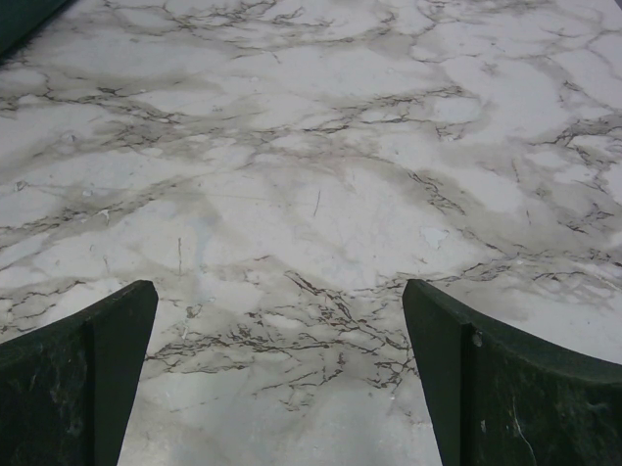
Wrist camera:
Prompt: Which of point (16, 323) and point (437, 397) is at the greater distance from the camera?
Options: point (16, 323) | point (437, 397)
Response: point (16, 323)

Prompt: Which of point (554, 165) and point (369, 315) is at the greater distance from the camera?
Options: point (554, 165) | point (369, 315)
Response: point (554, 165)

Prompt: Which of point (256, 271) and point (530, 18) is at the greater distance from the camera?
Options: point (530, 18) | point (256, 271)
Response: point (530, 18)

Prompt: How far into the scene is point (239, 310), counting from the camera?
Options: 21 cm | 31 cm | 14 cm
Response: 21 cm

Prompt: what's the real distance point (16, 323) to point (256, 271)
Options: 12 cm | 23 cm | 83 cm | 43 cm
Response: 12 cm

